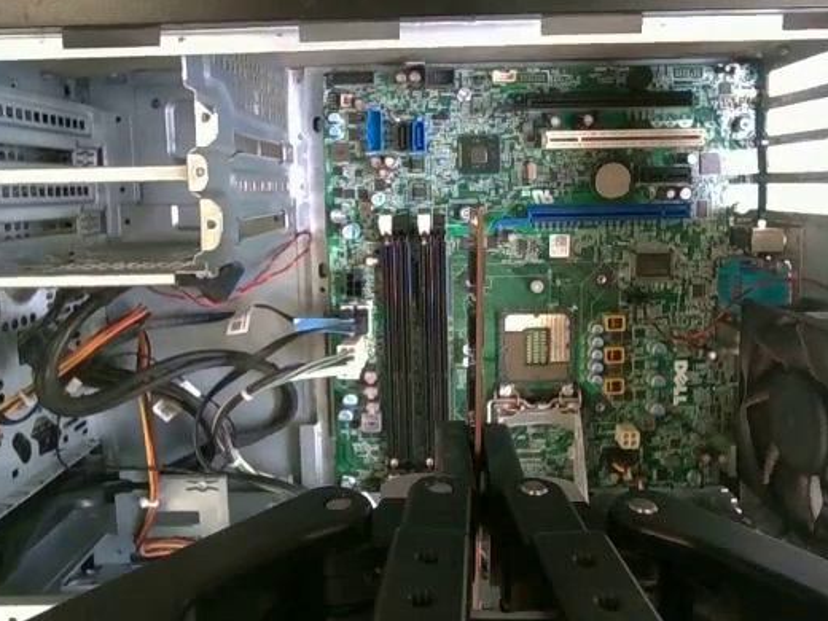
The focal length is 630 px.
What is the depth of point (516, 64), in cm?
34.9
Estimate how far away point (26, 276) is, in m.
0.231
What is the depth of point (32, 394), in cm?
31.1
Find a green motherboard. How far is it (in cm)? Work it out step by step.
Location: (593, 163)
Endpoints: (331, 277), (752, 277)
Span in the image = 752 − 331 = 421 px
Actual span ≈ 23.7 cm
Depth = focal length × actual span / span in the image = 630 × 23.7 / 421 = 35.5 cm
